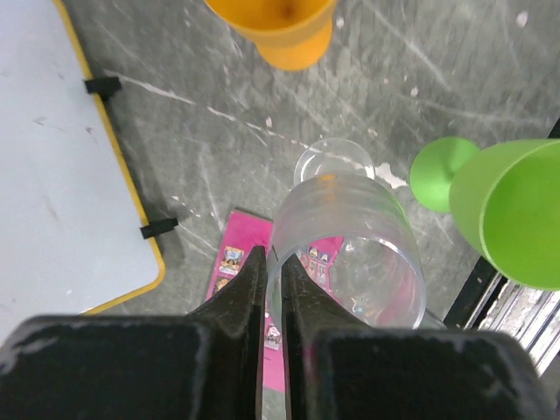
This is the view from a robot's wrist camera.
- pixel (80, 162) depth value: 32.3 cm
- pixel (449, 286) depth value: 36.5 cm
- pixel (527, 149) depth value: 17.9 cm
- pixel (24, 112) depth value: 30.2 cm
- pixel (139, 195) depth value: 37.3 cm
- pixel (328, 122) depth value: 33.7 cm
